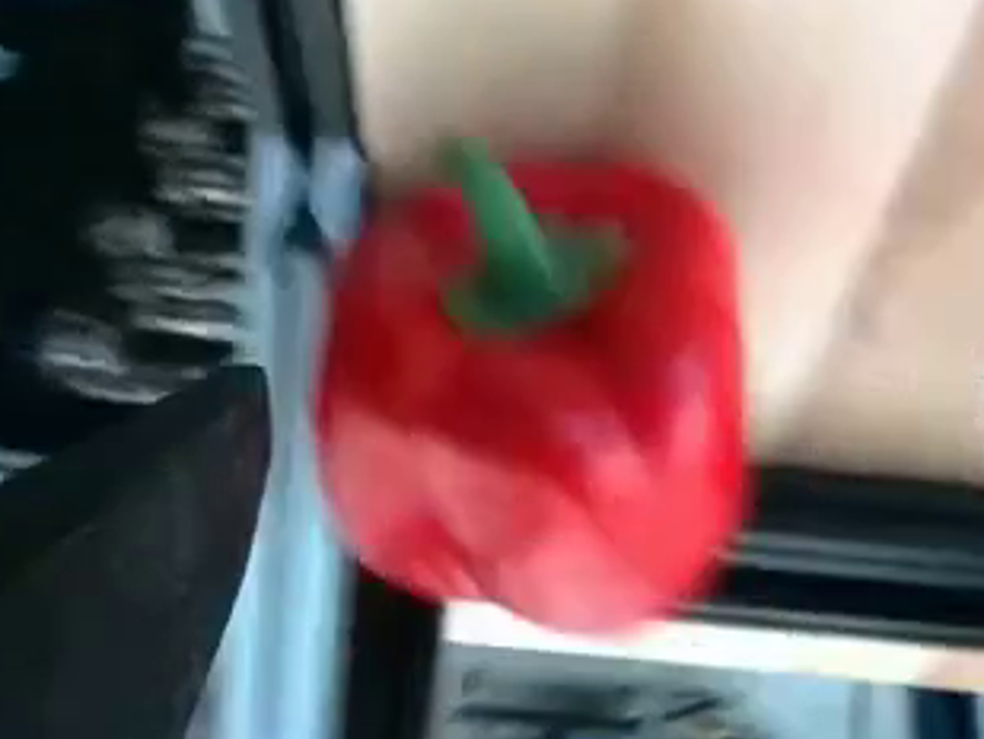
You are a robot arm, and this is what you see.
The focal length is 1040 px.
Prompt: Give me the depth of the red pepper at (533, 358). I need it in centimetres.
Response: About 14.9 centimetres.

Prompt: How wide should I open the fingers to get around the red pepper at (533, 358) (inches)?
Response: roughly 2.5 inches

